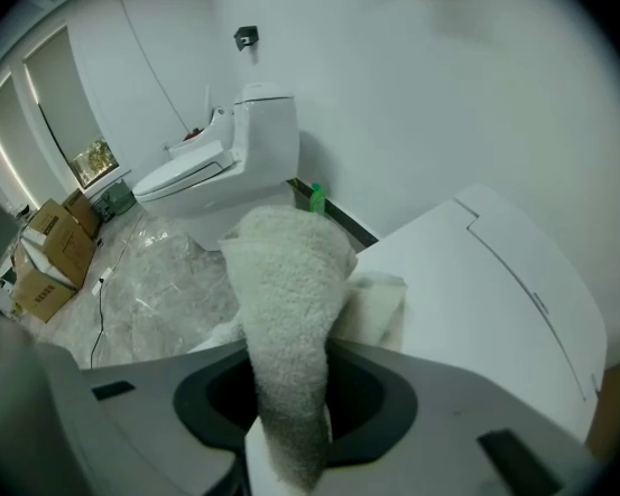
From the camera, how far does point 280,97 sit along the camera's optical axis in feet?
1.440

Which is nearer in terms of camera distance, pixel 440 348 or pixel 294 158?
pixel 440 348

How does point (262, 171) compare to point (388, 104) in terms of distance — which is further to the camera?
point (262, 171)

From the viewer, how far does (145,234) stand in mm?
953

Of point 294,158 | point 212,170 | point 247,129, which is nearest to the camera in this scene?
point 247,129

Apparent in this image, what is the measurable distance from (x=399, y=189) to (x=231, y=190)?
608 millimetres

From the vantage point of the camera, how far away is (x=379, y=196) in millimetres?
617

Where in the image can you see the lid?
[474,297]

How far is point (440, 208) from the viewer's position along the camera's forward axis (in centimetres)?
20.0

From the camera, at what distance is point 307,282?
0.254 feet

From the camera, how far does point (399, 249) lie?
16.4cm

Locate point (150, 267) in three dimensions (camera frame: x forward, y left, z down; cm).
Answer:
(75.0, 93.3, 11.0)

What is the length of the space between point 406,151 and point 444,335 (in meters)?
0.517

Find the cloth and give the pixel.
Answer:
[281,308]

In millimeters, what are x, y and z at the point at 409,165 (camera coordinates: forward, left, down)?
(450, -306, -251)

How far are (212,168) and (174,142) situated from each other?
184.7cm

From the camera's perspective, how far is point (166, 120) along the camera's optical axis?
4.096ft

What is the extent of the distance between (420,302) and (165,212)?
80.9 cm

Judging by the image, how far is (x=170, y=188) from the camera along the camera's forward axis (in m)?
0.463
